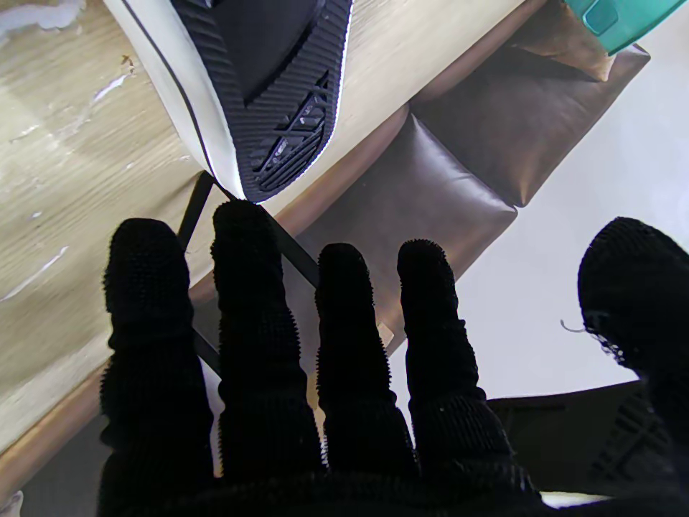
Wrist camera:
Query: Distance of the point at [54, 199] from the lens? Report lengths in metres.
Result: 0.170
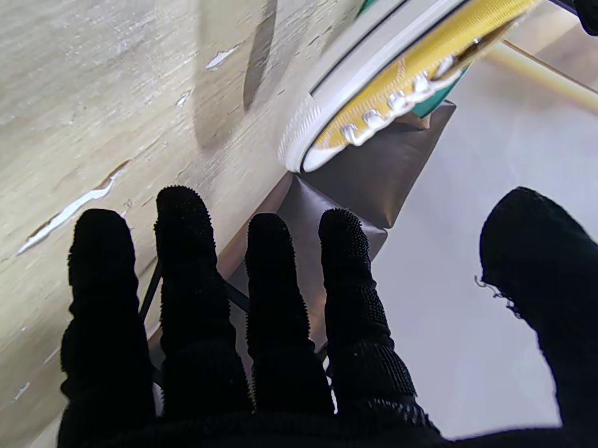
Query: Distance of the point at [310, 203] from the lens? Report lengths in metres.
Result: 0.628
